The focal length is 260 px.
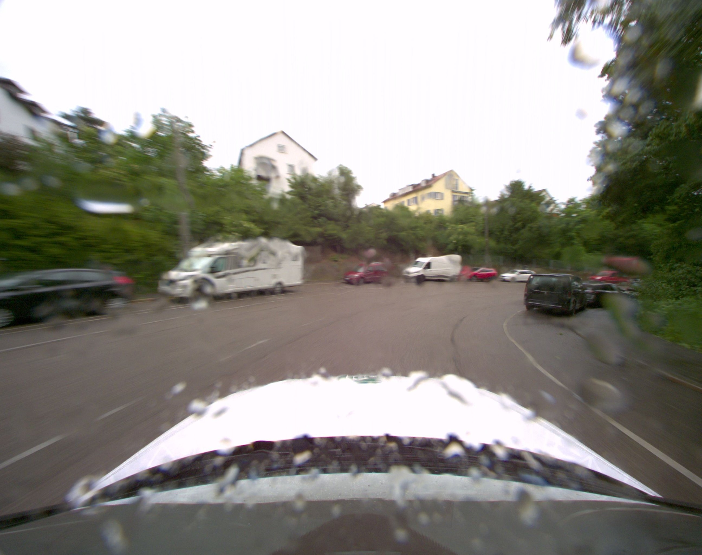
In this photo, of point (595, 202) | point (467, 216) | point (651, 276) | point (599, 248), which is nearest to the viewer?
point (651, 276)

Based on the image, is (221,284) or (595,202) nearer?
(221,284)

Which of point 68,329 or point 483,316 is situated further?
point 483,316

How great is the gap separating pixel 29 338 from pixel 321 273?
1927 cm

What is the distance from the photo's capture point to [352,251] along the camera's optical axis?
2882 cm

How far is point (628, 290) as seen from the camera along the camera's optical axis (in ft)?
40.7

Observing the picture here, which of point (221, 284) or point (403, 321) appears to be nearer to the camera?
point (403, 321)

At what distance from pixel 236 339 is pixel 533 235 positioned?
37.4 meters

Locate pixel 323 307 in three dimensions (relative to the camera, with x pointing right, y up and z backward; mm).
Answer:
(-1341, -1280, -10951)

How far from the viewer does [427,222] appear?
39649 mm

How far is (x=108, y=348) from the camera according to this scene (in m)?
5.11

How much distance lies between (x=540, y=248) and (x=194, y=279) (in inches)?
1506

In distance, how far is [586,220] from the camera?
34.7m

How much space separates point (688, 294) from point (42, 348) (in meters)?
18.9

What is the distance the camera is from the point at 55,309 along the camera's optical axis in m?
7.21

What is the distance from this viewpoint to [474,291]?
20.0 meters

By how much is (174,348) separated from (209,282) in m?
6.99

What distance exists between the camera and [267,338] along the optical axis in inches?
235

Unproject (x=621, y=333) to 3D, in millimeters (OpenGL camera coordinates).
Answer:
(7724, -1649, -7640)

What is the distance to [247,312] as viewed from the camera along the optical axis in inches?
369

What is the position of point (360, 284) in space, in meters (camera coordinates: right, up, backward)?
(0.34, -0.69, -21.96)

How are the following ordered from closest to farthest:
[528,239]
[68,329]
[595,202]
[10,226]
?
1. [68,329]
2. [10,226]
3. [595,202]
4. [528,239]

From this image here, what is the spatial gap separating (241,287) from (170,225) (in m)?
7.74
